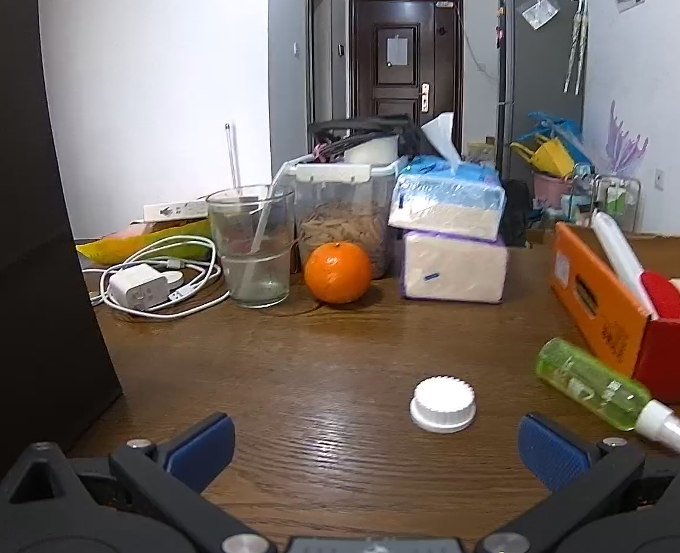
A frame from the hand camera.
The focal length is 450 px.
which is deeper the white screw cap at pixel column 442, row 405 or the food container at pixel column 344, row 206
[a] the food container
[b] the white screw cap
a

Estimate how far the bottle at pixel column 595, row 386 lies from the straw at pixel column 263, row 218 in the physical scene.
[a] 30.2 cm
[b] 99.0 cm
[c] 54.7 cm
a

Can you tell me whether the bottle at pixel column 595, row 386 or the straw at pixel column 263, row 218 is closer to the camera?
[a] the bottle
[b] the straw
a

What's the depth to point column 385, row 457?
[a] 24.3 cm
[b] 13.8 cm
a

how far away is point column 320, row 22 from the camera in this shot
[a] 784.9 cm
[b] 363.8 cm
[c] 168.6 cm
b

